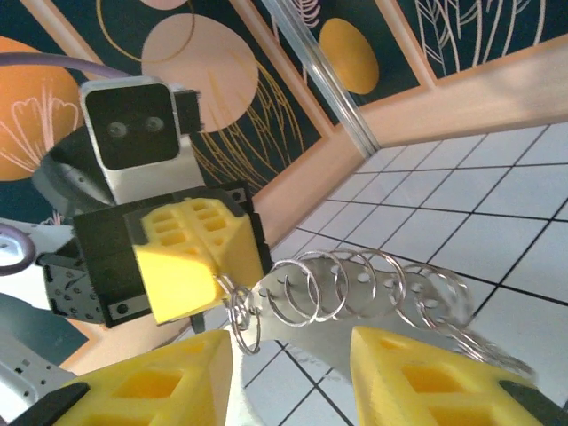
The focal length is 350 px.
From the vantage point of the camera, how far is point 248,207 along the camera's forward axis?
0.743 ft

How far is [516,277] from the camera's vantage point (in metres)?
0.347

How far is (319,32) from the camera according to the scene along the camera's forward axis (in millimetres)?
797

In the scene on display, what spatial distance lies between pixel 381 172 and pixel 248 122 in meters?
0.325

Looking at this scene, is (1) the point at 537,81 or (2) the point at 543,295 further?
(1) the point at 537,81

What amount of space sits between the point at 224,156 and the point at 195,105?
620mm

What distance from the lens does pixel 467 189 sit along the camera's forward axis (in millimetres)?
516

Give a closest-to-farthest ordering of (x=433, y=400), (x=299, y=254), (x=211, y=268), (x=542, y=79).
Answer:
1. (x=433, y=400)
2. (x=211, y=268)
3. (x=542, y=79)
4. (x=299, y=254)

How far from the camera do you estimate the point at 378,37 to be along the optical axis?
682 millimetres

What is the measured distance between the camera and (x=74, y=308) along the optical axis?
288 mm

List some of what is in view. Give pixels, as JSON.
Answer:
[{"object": "keyring", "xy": [355, 288]}]

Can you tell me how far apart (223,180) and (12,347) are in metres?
0.499

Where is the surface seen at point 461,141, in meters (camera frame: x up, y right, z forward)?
(0.139, 0.328, 0.645)

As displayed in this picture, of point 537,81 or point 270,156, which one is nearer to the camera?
point 537,81

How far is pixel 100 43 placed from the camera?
0.692 meters

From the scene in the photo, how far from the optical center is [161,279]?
0.136m

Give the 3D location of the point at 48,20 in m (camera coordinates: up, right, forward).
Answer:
(0.370, -0.445, 0.657)

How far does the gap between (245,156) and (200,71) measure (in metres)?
0.210
